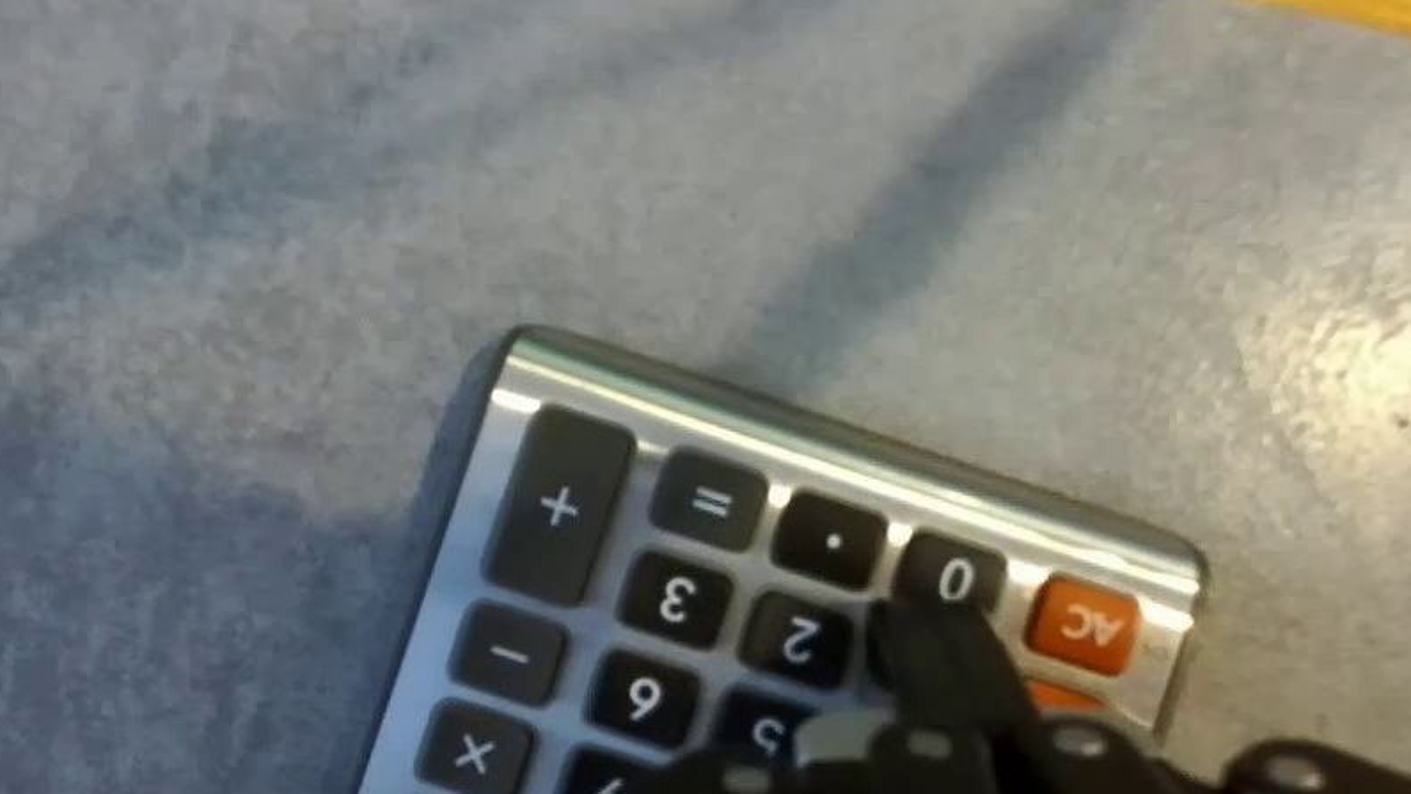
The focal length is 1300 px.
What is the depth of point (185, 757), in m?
0.19
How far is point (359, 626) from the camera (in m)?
0.19
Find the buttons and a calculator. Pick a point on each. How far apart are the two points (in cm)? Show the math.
Buttons: pixel (645, 693), depth ~ 17.6 cm
Calculator: pixel (733, 617), depth ~ 17.7 cm
Gap across the image ~ 1.6 cm
Depth gap = 17.7 - 17.6 = 0.1 cm
Straight-line distance = sqrt(gap across the image**2 + depth gap**2) = sqrt(1.6**2 + 0.1**2) = 1.6 cm
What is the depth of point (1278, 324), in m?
0.19
